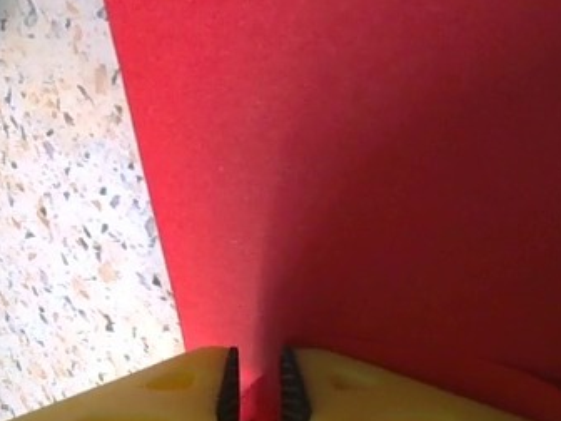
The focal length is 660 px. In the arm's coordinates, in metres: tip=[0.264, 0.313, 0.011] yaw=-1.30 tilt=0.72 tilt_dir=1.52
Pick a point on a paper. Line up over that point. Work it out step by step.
Paper: pixel (434, 62)
Going straight down, the gripper lands at: (262, 379)
Error right in the picture: about 0.022 m
Error up in the picture: about 0.047 m
Picture right, in the arm's axes = (cos(yaw), sin(yaw)) = (cos(-1.30), sin(-1.30)) = (0.267, -0.964)
Picture up, in the arm's axes = (-sin(yaw), cos(yaw)) = (0.964, 0.267)
Move = error right * picture right + error up * picture up = 0.022 * (0.267, -0.964) + 0.047 * (0.964, 0.267) = (0.051, -0.009) m
New position = tip + move = (0.264, 0.313) + (0.051, -0.009) = (0.315, 0.304) m
Distance to move = sqrt(0.051^2 + (-0.009)^2) = 0.052 m
Lined up before the move (within 0.02 m)? 0.052 >= 0.02, so no
